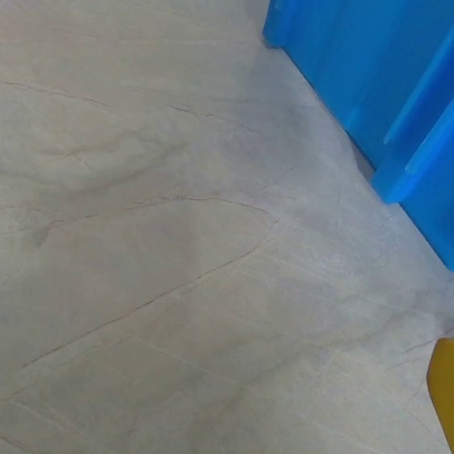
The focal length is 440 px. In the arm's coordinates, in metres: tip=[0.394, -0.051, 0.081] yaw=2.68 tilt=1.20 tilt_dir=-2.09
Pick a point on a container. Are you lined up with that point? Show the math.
Container: pixel (434, 97)
Spot straight below the gripper: (177, 441)
Gap right in the picture ~ 0.094 m
Gap up in the picture ~ 0.113 m
Picture right, in the arm's axes = (cos(yaw), sin(yaw)) = (cos(2.68), sin(2.68)) = (-0.895, 0.445)
Picture up, in the arm's axes = (-sin(yaw), cos(yaw)) = (-0.445, -0.895)
Move = gap right * picture right + gap up * picture up = 0.094 * (-0.895, 0.445) + 0.113 * (-0.445, -0.895) = (-0.134, -0.059) m
New position = tip + move = (0.394, -0.051) + (-0.134, -0.059) = (0.260, -0.110) m
Length of the move = sqrt((-0.134)**2 + (-0.059)**2) = 0.146 m
Lined up (within 0.02 m)? 0.146 >= 0.02, so no
